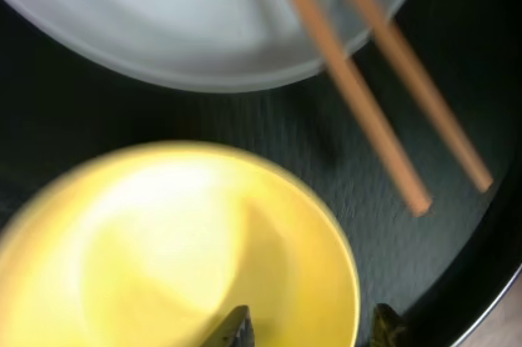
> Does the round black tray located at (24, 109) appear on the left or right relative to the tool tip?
Left.
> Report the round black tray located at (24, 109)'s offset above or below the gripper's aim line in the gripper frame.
30 mm up.
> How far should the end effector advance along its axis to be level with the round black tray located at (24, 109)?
79 mm.
